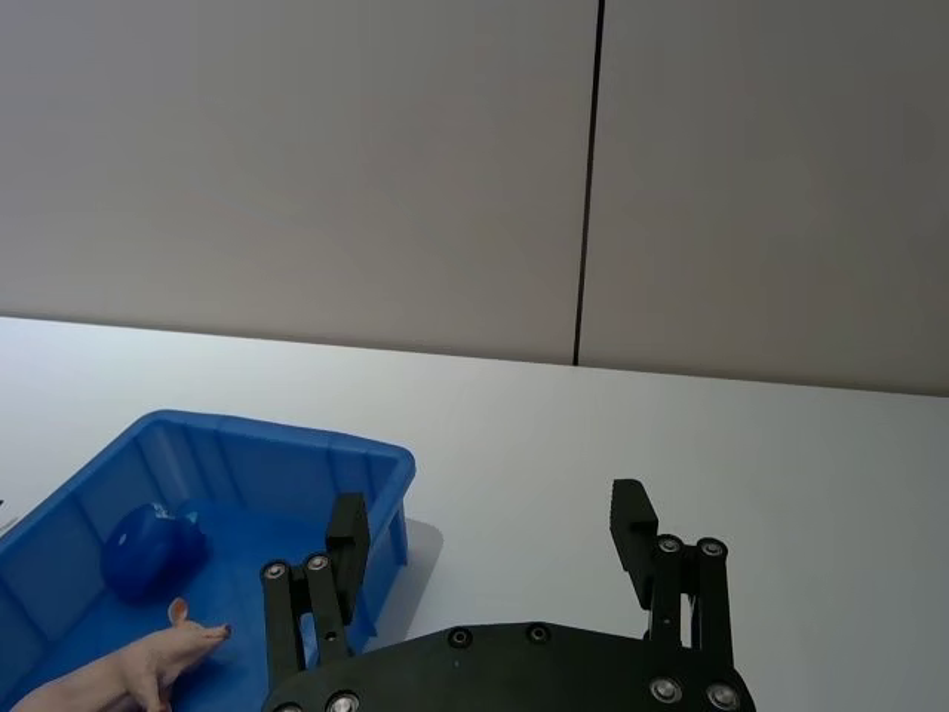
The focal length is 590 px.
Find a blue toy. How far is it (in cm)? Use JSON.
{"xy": [153, 548], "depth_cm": 31.1}
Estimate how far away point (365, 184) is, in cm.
47.4
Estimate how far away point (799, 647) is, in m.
0.295
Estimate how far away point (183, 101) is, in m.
0.468
